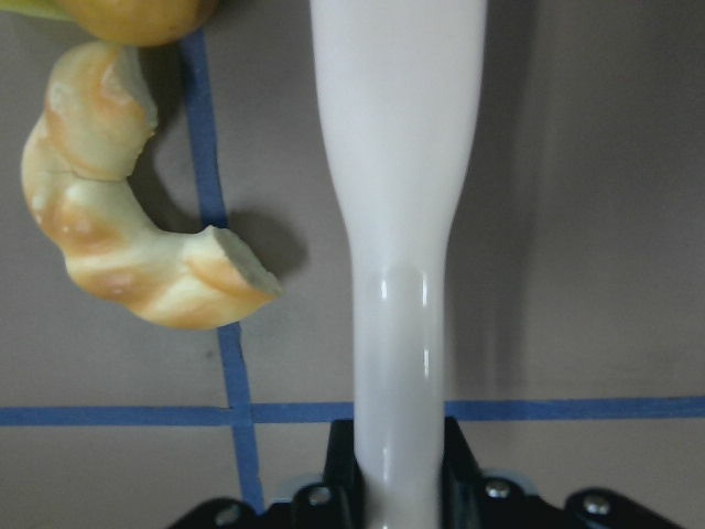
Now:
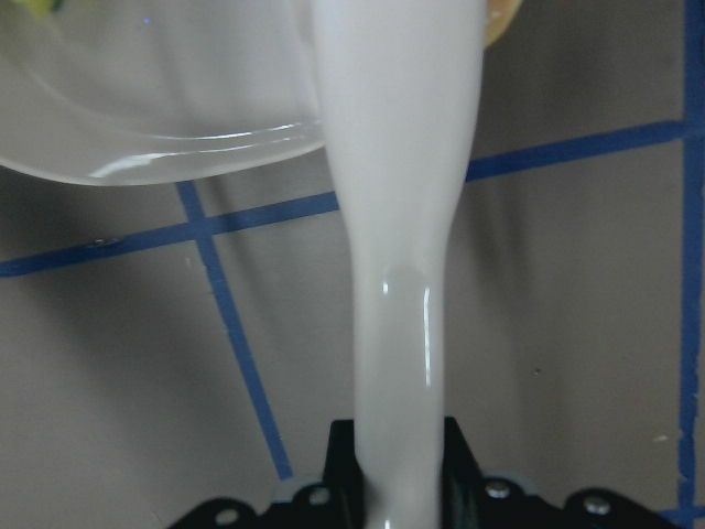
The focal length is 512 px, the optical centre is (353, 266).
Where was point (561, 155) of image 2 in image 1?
[112, 418]
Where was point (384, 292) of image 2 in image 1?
moved
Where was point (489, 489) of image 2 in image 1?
on the gripper
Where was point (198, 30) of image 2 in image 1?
out of view
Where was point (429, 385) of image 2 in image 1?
moved
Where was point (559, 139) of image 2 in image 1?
[108, 403]
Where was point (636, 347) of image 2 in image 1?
out of view
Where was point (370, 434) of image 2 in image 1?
moved
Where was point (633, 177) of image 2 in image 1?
[187, 451]
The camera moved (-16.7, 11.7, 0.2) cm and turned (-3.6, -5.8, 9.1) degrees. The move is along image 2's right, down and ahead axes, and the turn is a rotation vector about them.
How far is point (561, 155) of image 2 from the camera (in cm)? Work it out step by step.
Same point in image 1: (112, 418)
Lens distortion: small
Without the rotation = (112, 418) rotated by (3.6, 5.8, -9.1) degrees = (199, 409)
Shift in x = 199 − 561 = -362 px
Pixels from centre = 199 − 353 = -154 px
Depth = (focal length × move right − pixels from centre × move ahead) / shift = (512 × (-16.7) − (-154) × 0.2) / (-362) = (-8550.4 − (-30.8)) / (-362) = -8519.6 / (-362) = 23.5 cm
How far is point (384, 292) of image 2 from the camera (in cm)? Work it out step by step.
Same point in image 1: it moved, so can't triangulate
Depth by eye ≈ 12.9 cm
